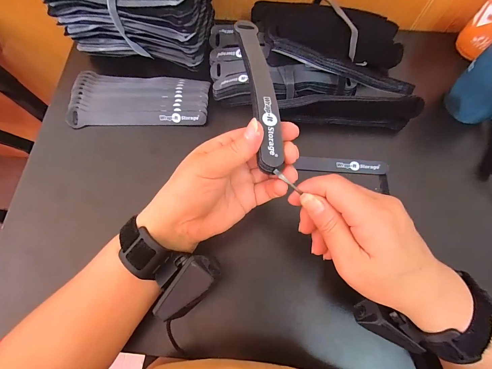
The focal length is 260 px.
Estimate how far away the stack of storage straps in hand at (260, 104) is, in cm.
23.5
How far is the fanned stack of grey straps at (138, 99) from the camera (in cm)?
38.2
